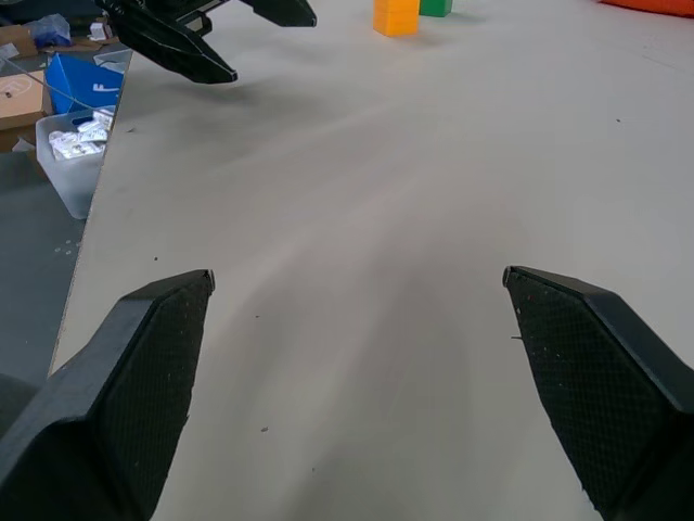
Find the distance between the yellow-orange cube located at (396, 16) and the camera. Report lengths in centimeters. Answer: Roughly 37.2 centimeters.
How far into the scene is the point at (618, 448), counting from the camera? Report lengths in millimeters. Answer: Roughly 64 millimeters.
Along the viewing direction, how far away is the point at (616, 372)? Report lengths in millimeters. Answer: Roughly 65 millimeters.
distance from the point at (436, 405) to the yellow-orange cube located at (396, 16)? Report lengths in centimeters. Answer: Roughly 35.9 centimeters.
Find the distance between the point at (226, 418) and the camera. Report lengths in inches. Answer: Roughly 4.4 inches.
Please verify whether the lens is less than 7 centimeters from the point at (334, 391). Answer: No.
